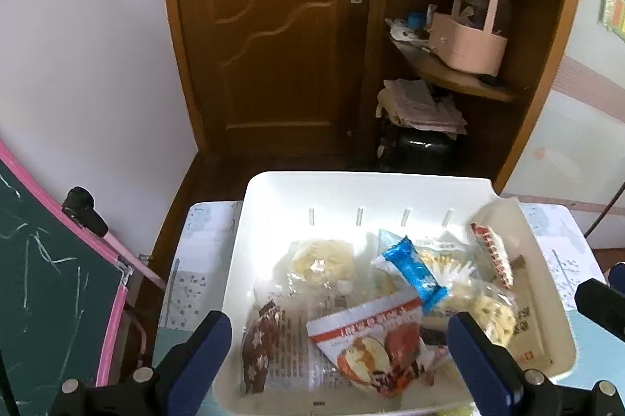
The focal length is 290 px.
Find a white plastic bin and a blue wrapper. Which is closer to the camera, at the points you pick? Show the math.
White plastic bin: at (291, 195), depth ≈ 33.0 cm
Blue wrapper: at (412, 277), depth ≈ 27.4 cm
Compare the depths: 27.4 < 33.0
Closer: blue wrapper
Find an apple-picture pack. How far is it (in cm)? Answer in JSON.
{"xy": [370, 346], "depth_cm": 21.1}
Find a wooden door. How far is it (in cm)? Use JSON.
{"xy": [279, 33], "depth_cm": 99.9}
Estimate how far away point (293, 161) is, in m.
1.480
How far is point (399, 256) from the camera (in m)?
0.288
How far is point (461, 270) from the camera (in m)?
0.295
